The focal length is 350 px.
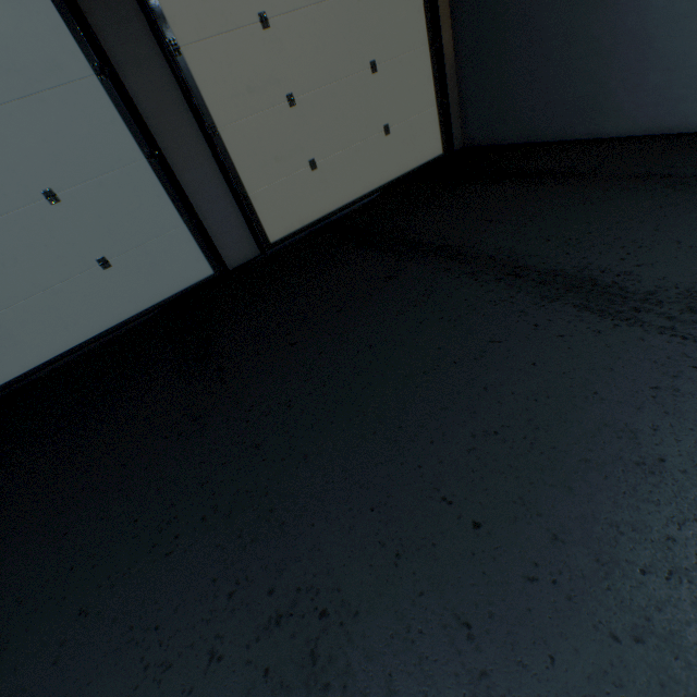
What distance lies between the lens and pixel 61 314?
8.92 ft

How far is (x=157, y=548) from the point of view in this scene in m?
1.22

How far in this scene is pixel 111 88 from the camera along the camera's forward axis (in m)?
2.38

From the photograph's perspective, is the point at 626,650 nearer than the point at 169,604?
Yes

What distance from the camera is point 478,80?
11.6 feet

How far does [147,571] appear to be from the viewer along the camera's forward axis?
1167 millimetres

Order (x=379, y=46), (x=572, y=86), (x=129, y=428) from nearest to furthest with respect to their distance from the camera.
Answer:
(x=129, y=428)
(x=572, y=86)
(x=379, y=46)

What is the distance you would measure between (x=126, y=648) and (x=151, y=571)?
0.66 feet

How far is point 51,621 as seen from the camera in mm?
1135

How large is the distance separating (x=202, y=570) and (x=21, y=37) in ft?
10.3

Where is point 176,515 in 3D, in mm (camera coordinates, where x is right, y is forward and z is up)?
(-642, 1305, -626)

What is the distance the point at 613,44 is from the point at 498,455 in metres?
3.33

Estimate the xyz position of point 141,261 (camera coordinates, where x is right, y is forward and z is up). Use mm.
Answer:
(-1702, 2859, 710)

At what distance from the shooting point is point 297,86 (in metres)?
2.95

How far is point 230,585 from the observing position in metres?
1.05

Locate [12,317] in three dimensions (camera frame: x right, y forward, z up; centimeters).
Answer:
(-248, 257, 23)

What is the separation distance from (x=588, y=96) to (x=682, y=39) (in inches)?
24.2

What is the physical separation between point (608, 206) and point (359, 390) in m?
1.89

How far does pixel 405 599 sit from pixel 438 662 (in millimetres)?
137

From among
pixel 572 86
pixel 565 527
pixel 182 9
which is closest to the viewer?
pixel 565 527

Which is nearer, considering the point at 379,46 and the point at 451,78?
the point at 379,46

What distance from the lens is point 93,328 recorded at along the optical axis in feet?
9.40

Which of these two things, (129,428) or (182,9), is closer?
(129,428)
